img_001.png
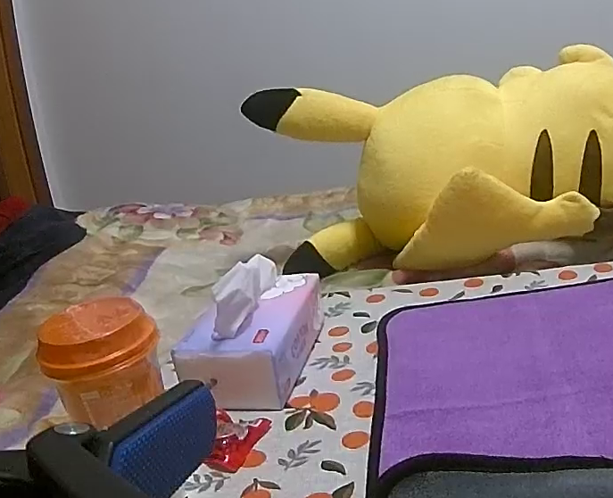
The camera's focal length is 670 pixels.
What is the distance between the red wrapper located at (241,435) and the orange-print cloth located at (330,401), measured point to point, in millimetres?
83

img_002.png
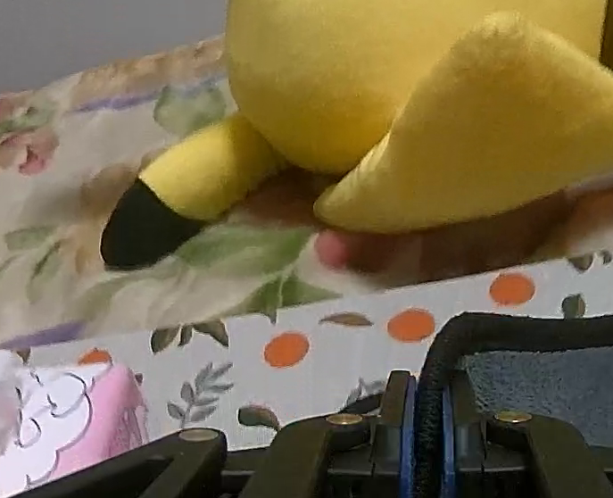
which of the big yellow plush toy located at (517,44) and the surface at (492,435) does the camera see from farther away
big yellow plush toy located at (517,44)

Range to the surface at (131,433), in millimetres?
225

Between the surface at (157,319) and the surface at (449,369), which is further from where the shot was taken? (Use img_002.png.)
surface at (157,319)

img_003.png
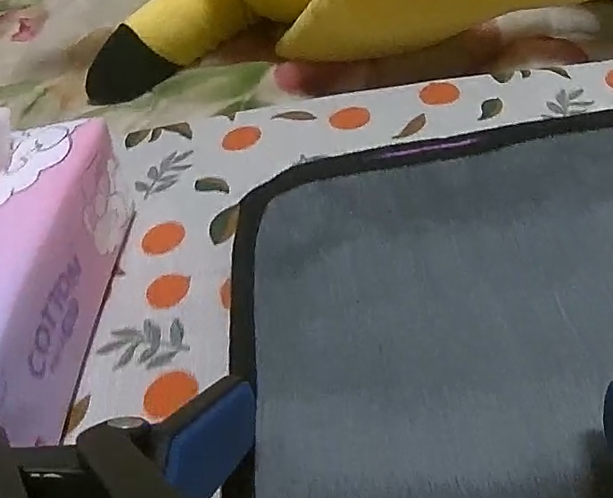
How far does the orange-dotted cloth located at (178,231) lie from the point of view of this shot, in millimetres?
295

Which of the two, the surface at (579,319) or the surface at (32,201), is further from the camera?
surface at (32,201)

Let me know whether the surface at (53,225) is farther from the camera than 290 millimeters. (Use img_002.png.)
yes

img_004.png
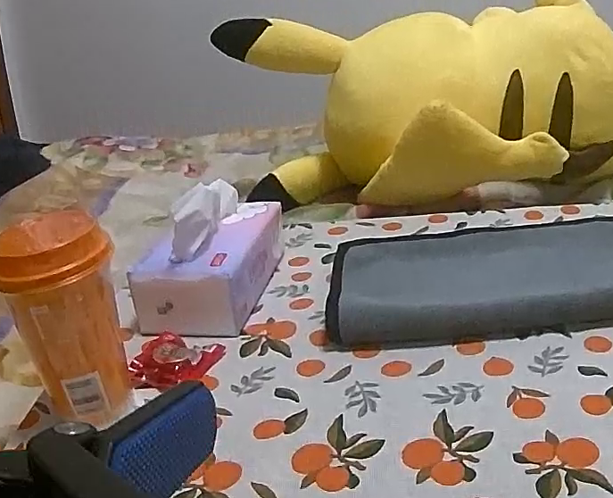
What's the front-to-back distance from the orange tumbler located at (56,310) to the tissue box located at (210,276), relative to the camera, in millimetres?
131

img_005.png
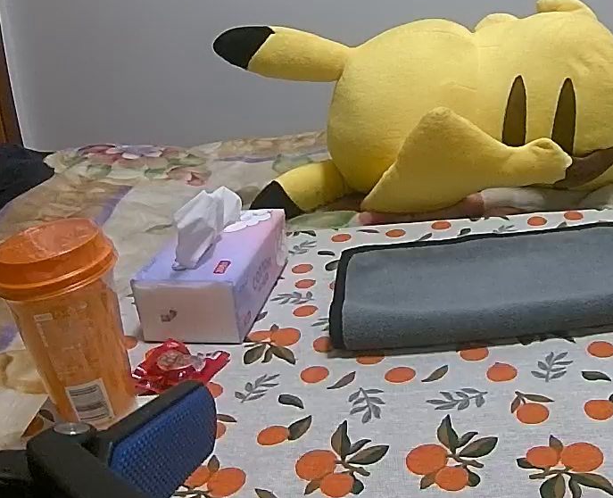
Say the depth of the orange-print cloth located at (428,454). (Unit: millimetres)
374

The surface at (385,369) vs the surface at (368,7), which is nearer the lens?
surface at (385,369)

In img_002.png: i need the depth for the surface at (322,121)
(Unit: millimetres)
342

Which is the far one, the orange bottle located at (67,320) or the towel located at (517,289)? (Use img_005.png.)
towel

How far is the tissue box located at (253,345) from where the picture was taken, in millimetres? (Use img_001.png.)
525

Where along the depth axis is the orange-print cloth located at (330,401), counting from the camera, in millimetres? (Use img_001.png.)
531

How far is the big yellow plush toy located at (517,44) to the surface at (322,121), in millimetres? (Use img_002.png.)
125

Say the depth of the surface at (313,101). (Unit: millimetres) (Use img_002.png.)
336

